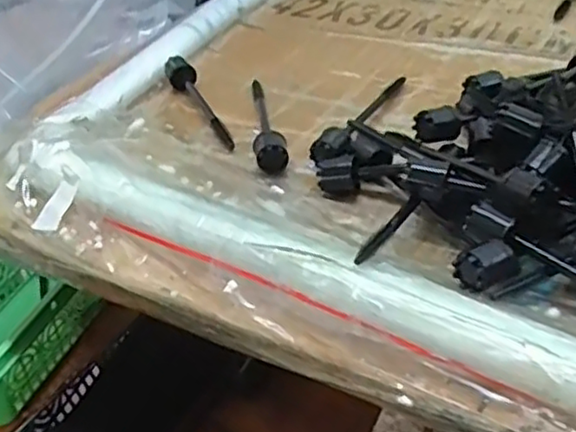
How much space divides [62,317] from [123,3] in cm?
20.7

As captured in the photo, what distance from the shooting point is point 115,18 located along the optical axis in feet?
1.465

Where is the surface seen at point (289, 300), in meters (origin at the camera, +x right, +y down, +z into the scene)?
(0.000, 0.029, 0.233)

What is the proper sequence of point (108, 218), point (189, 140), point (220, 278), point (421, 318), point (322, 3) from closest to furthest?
point (421, 318) → point (220, 278) → point (108, 218) → point (189, 140) → point (322, 3)

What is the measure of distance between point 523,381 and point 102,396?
0.970ft

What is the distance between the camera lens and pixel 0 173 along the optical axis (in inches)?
12.56

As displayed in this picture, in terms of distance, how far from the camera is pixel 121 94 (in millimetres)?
360

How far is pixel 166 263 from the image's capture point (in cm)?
26.3

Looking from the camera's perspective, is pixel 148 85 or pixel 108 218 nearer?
pixel 108 218

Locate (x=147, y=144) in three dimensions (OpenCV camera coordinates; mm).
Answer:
(-67, -34, 322)

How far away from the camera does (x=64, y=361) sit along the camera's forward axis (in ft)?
1.339

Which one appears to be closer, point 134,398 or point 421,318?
point 421,318

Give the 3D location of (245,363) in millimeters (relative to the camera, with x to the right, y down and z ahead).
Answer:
(-24, 82, 377)

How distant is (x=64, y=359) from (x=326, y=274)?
24.2 centimetres

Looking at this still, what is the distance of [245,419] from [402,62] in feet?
0.698

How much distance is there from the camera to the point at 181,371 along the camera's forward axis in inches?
15.56

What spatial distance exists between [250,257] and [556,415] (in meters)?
0.112

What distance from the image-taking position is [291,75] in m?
0.375

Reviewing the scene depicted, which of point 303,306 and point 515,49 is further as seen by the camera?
point 515,49

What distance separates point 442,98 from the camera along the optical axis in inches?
13.63

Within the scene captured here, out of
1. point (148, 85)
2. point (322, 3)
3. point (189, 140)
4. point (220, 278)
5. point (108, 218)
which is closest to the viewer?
point (220, 278)

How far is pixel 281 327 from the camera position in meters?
0.232

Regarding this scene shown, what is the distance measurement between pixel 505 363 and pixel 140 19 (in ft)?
1.183
